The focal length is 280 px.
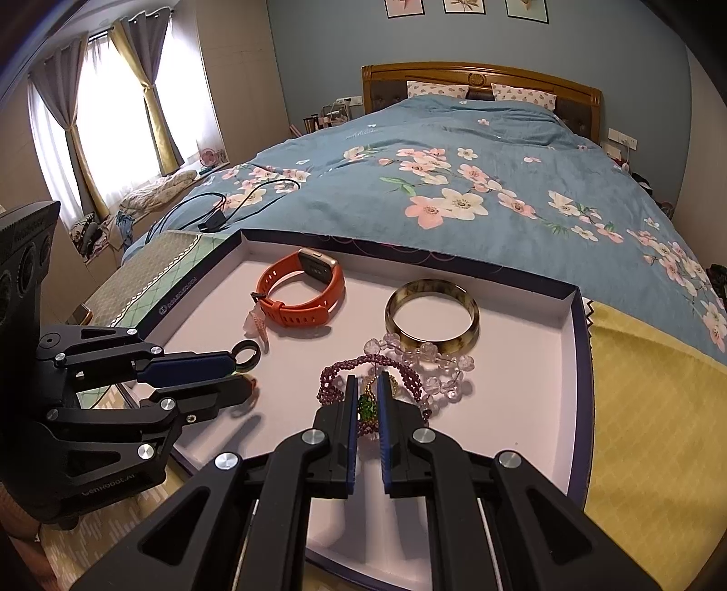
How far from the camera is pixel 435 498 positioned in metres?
0.056

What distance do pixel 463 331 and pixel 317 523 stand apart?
14.0 cm

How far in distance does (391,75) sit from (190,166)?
1864 mm

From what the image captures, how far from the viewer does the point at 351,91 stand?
5.981 feet

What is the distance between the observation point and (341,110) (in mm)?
1959

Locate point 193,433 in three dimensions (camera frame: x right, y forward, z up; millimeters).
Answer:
(-108, 140, -74)

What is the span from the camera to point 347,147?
805 mm

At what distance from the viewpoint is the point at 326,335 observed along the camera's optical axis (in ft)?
0.600

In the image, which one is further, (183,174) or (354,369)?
(183,174)

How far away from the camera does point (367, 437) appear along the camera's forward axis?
0.133 metres

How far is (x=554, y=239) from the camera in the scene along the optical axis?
359 mm

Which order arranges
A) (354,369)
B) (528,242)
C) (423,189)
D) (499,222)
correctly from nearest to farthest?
(354,369), (528,242), (499,222), (423,189)

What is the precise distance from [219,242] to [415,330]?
26.2 cm

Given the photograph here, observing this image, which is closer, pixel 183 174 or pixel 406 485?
pixel 406 485

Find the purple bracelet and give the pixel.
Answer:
(329, 379)

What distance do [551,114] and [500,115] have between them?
1.138ft

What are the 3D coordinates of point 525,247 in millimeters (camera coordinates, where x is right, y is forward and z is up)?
(226, 339, 95)

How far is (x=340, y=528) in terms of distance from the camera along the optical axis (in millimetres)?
101
